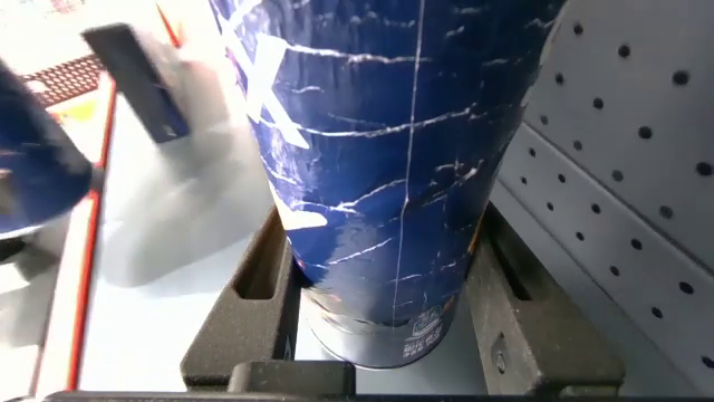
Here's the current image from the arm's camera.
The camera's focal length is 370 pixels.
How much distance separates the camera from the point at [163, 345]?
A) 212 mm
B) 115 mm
A
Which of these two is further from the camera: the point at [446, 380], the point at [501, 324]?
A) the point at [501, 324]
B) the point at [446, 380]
B
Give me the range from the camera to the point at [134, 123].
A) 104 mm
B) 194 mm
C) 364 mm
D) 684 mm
C
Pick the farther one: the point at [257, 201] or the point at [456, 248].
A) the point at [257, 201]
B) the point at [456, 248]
A
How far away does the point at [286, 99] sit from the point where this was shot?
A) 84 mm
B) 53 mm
B
